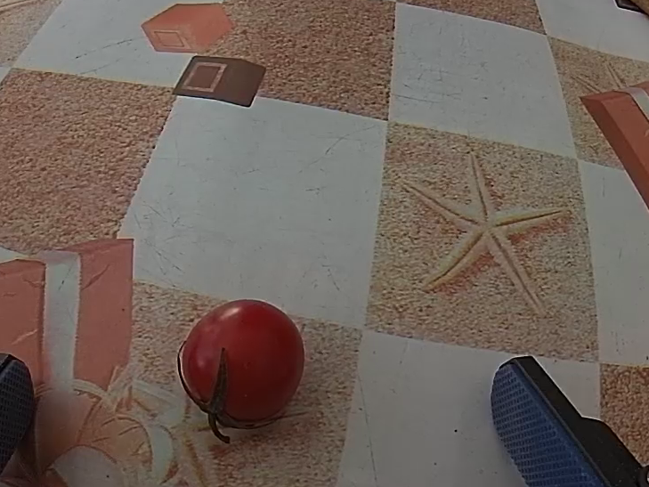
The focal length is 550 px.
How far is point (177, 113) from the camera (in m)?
0.159
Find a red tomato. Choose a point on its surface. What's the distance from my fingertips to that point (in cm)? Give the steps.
Where the fingertips would meet: pixel (264, 353), depth ≈ 12.9 cm
Red tomato: pixel (241, 362), depth ≈ 9.6 cm
Forward = object depth − fingertip depth = 9.6 − 12.9 = -3.3 cm
Right of the fingertips ≈ -0.4 cm
Down from the fingertips ≈ -0.8 cm
Total distance = √(forward² + right² + down²) = √((-3.3)² + (-0.4)² + (-0.8)²) = 3.4 cm
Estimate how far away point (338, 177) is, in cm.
14.5
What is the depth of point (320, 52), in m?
0.175
